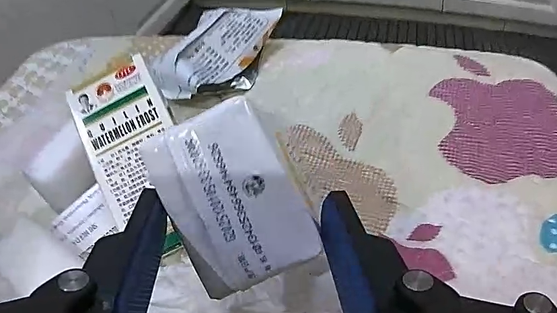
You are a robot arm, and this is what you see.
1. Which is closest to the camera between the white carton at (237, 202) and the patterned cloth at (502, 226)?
white carton
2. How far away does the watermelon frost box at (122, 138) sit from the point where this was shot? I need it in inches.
8
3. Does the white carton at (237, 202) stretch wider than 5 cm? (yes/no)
no
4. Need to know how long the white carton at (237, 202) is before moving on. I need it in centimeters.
5
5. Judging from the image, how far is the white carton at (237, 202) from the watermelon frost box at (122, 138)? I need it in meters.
0.11
